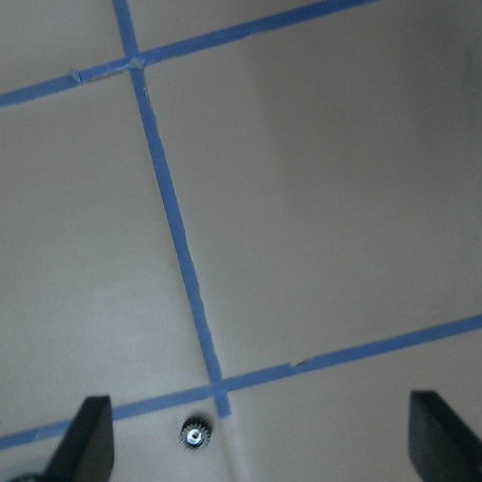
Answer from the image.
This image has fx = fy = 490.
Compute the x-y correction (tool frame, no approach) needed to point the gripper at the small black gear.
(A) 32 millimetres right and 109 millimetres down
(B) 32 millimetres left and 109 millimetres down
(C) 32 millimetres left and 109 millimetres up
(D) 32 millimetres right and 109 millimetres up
B
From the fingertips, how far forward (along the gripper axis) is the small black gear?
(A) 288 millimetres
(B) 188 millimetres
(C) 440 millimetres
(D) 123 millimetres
B
